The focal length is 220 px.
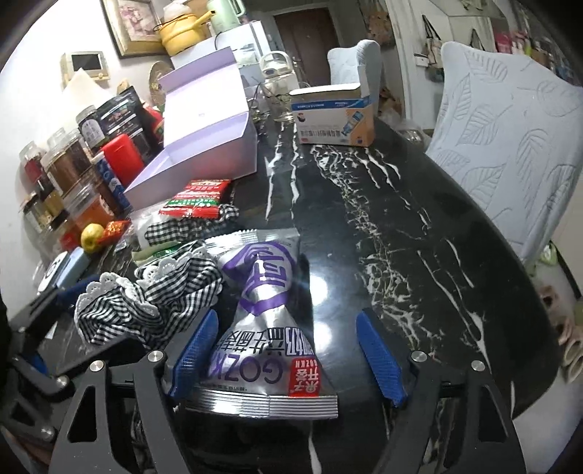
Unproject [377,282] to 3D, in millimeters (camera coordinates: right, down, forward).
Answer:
(61, 22, 141)

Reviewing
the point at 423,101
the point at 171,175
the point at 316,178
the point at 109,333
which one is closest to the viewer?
the point at 109,333

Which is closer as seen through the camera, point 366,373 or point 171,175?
point 366,373

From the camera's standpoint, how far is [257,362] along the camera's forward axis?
0.280ft

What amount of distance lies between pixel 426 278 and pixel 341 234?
77 millimetres

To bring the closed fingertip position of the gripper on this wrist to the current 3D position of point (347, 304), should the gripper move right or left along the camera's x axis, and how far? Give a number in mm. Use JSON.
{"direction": "right", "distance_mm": 37}

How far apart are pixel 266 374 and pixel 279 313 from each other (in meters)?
0.029

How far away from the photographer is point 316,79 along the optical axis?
117.57 inches

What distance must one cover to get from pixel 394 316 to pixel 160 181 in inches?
13.45

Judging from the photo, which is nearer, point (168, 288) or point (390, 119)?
point (168, 288)

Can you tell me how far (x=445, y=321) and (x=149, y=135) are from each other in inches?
27.15

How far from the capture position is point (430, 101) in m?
1.416

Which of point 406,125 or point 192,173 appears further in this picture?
point 406,125

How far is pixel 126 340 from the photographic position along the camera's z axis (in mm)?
81

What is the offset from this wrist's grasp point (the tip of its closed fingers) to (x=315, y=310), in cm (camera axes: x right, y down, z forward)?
(1.7, 0.3, 1.1)

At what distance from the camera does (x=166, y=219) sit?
0.657 feet

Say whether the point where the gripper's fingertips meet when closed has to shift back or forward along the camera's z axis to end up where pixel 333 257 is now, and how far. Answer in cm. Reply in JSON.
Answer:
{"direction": "forward", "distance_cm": 3.7}

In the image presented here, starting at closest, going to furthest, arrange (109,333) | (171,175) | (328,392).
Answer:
(328,392)
(109,333)
(171,175)

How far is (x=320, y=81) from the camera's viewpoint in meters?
3.006

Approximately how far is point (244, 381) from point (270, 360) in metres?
0.015

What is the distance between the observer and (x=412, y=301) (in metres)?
0.123

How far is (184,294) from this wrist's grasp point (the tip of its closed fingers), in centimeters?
6.8

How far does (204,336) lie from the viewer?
9.1cm

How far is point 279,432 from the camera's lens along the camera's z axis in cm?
9.1

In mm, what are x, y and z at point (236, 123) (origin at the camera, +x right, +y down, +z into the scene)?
(-114, -280, 440)

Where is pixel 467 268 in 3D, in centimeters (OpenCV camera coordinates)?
(13.0, 1.5, 12.3)

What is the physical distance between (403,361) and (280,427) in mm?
76
